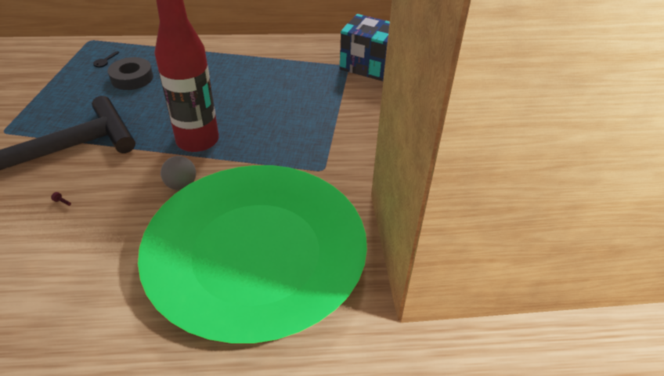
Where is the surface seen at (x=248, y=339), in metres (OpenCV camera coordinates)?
(-0.079, 0.143, 0.501)

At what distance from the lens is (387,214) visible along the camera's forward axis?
1.869ft

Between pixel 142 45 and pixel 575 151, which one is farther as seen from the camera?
pixel 142 45

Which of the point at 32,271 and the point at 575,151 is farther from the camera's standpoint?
the point at 32,271

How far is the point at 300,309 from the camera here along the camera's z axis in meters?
0.536

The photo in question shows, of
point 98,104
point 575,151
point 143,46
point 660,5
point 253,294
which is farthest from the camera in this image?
point 143,46

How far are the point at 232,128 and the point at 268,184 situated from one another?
0.470 ft

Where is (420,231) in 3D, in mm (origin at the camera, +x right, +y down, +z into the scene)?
(74, 36, 441)

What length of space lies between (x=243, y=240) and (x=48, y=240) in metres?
0.225

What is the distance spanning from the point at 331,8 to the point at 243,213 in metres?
0.753

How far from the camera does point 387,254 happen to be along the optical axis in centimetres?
57.8

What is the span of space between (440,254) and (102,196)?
0.430 m

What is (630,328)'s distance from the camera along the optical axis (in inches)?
21.41

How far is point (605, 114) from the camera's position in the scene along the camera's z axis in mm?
370

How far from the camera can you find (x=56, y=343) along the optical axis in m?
0.517

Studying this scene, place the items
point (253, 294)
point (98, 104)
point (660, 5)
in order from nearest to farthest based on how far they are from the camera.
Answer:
point (660, 5) → point (253, 294) → point (98, 104)

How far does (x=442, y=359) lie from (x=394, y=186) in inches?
6.85

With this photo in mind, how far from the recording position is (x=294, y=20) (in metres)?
1.249

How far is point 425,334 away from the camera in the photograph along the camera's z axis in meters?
0.534

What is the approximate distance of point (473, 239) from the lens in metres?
0.456

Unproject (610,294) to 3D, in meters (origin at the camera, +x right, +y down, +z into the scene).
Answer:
(0.287, 0.110, 0.545)

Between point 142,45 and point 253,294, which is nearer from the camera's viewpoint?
point 253,294

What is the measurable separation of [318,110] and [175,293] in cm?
36.4
